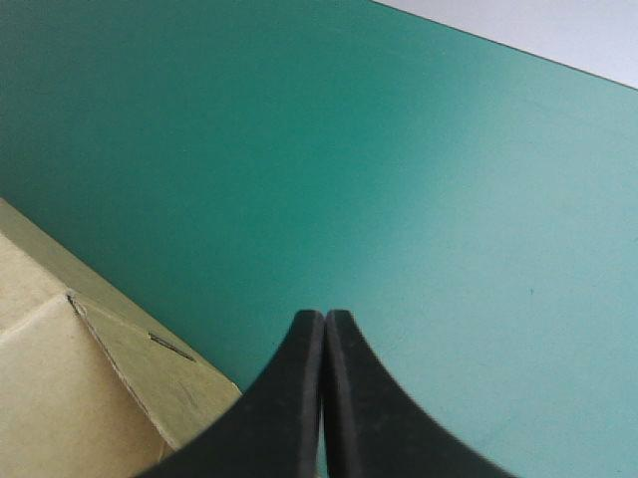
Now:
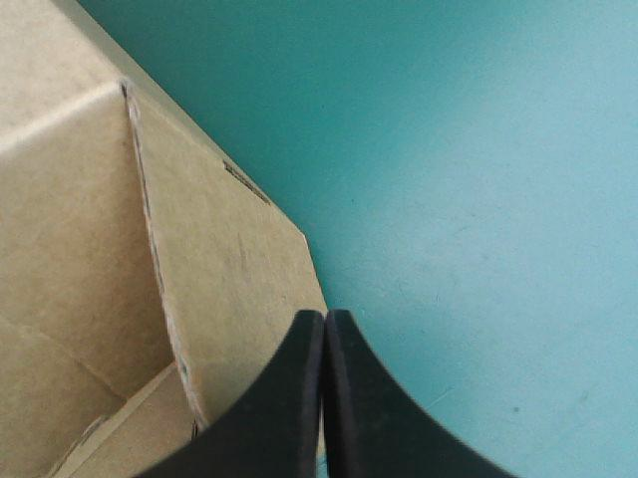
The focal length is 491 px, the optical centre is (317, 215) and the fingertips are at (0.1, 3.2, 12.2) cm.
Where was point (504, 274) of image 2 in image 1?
[420, 393]
